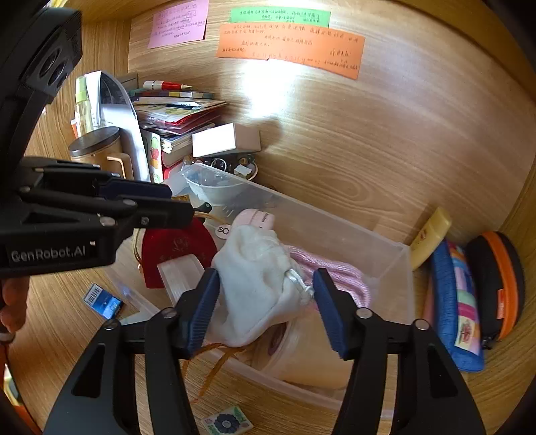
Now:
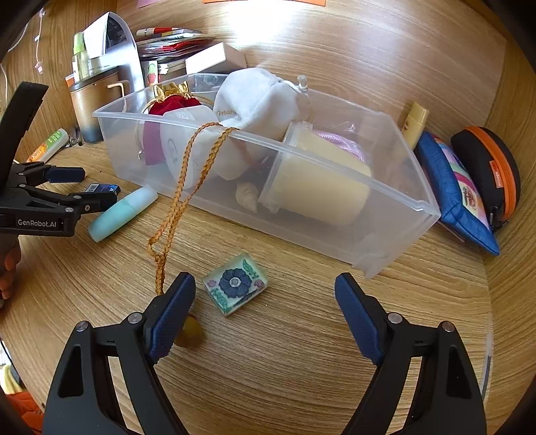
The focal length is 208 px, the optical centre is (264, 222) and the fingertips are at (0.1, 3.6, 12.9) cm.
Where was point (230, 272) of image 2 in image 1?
[223, 416]
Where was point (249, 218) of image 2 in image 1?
[244, 368]
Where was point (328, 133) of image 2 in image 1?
[338, 262]
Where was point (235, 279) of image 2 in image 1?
[227, 422]
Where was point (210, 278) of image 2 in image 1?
[207, 418]
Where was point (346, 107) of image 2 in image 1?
[363, 238]
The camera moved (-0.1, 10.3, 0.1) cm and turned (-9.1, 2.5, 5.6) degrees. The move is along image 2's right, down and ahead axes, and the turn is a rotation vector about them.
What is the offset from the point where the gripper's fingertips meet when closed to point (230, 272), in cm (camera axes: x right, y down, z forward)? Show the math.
Same point in image 1: (223, 416)
Lens distortion: too large to triangulate
Depth ~ 12.2 cm
Right of the camera = (x - centre x) * depth / focal length = (230 - 264) * 12.2 / 208 = -2.0 cm
Down from the camera = (y - centre y) * depth / focal length = (272 - 222) * 12.2 / 208 = 2.9 cm
From the fingertips = (right, down, depth) - fingertips = (-2.0, 2.9, 12.2) - (0.1, 3.6, 12.9) = (-2.1, -0.7, -0.7) cm
Would closing now pinch that exact spot? maybe
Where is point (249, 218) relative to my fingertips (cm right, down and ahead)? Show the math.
Same point in image 1: (244, 368)
Lens distortion: too large to triangulate
Depth ~ 14.3 cm
Right of the camera = (x - centre x) * depth / focal length = (249 - 264) * 14.3 / 208 = -1.0 cm
Down from the camera = (y - centre y) * depth / focal length = (218 - 222) * 14.3 / 208 = -0.3 cm
From the fingertips = (right, down, depth) - fingertips = (-1.0, -0.3, 14.3) - (0.1, 3.6, 12.9) = (-1.1, -3.9, 1.4) cm
Would closing now pinch that exact spot? no
